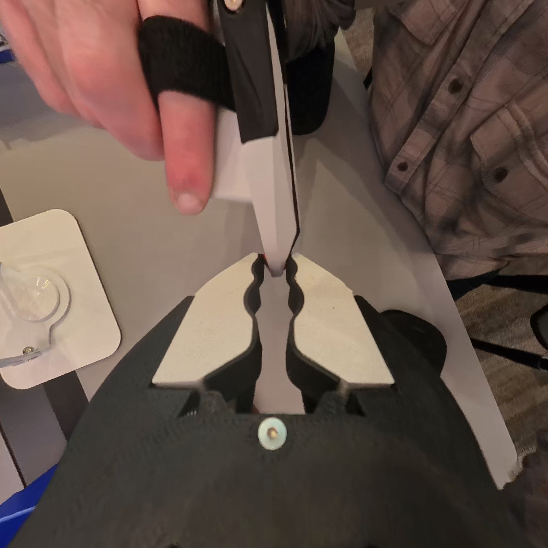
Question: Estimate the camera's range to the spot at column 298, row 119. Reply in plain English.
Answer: It's roughly 35.4 centimetres from the lens.

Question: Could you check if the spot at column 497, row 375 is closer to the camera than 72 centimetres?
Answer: Nope

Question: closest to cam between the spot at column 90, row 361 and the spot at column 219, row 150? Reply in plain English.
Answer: The spot at column 219, row 150 is in front.

